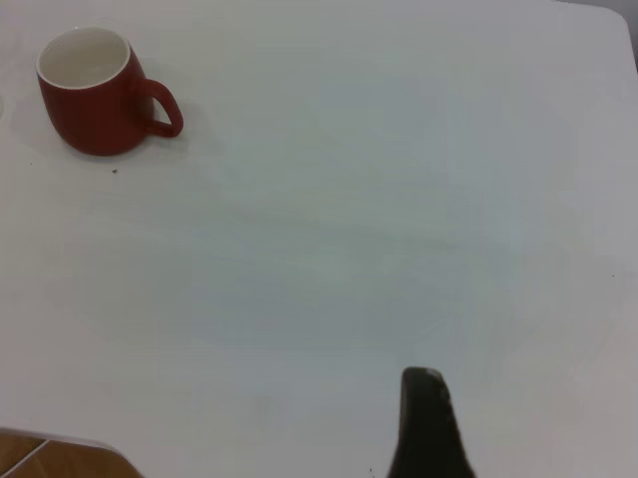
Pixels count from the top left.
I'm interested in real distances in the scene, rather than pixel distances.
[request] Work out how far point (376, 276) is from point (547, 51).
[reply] ~13.7 in
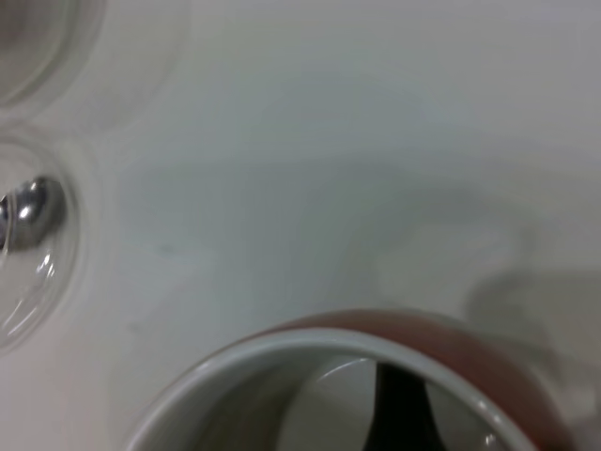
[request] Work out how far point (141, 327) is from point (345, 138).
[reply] ~3.7 in
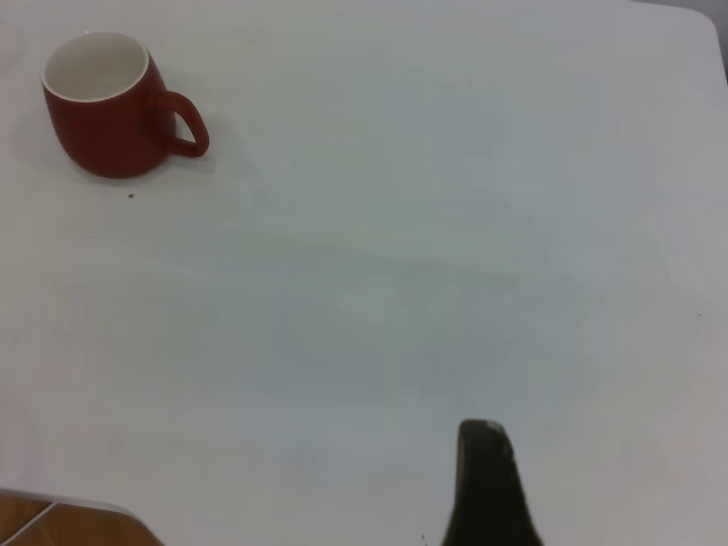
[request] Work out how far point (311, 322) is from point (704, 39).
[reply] ~19.5 in
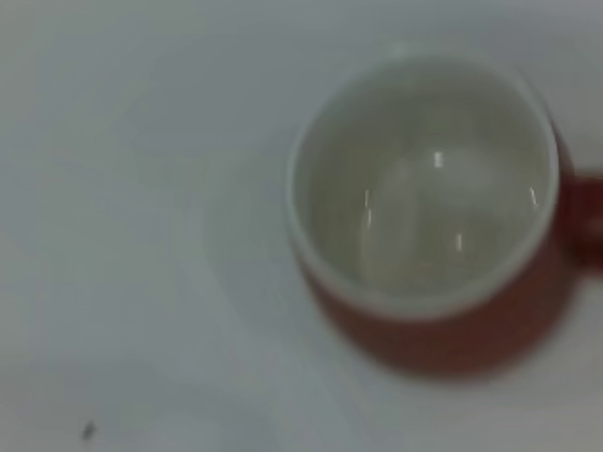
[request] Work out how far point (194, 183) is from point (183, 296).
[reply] ~1.8 in
